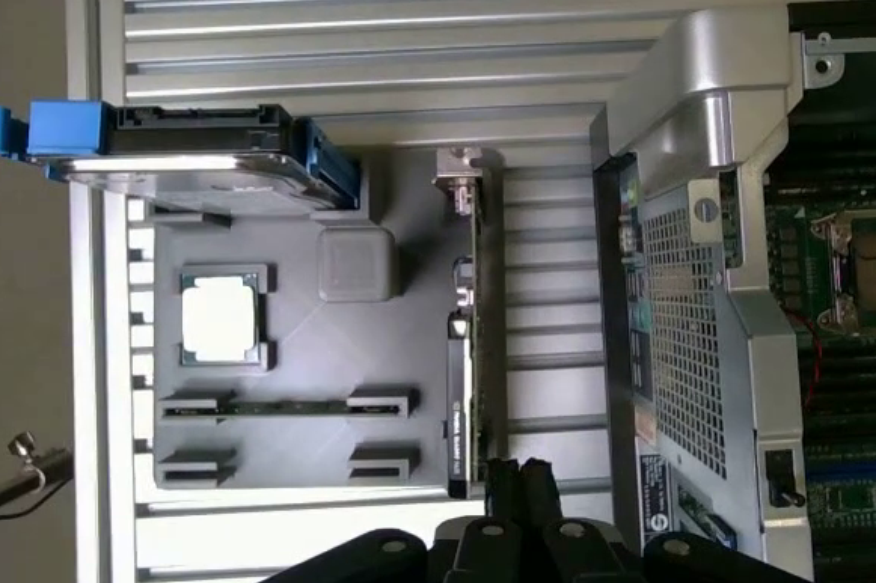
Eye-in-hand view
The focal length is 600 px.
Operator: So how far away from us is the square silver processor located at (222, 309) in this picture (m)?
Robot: 0.352 m.
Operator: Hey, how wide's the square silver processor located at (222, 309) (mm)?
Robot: Somewhere near 48 mm.
